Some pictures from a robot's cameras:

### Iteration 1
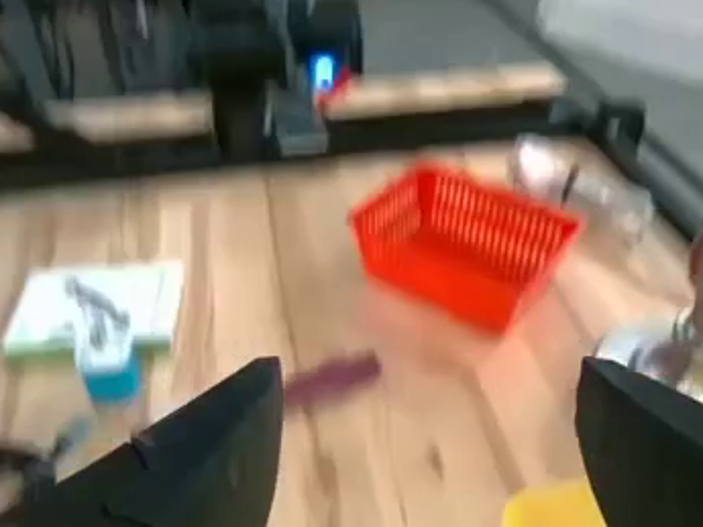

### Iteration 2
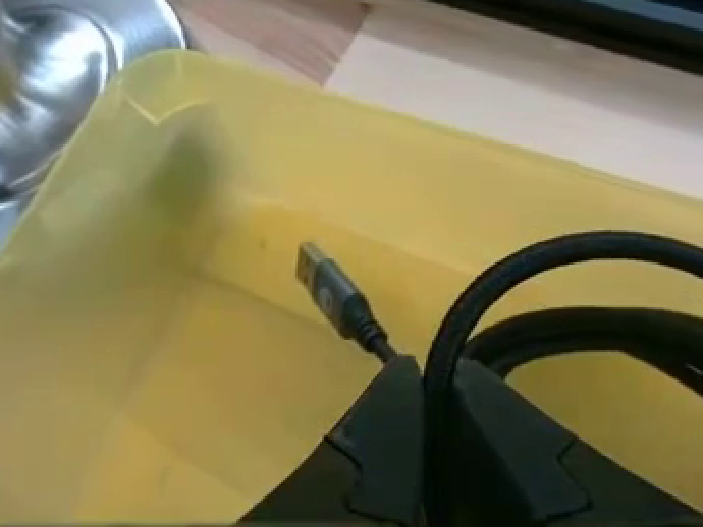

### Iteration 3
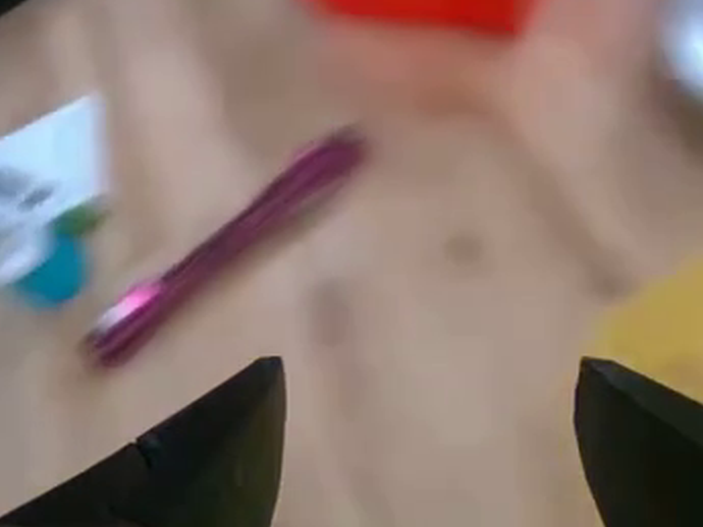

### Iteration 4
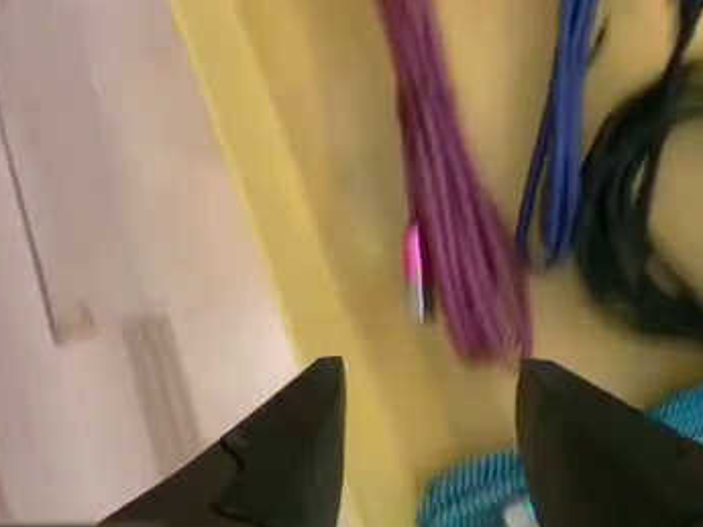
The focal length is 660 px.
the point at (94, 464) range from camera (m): 0.229
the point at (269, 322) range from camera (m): 0.227
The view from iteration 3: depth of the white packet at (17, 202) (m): 0.378
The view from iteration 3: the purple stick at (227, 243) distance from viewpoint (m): 0.322
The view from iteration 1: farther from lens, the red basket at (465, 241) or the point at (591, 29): red basket at (465, 241)
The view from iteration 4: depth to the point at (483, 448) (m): 0.210
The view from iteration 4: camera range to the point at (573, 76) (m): 0.213
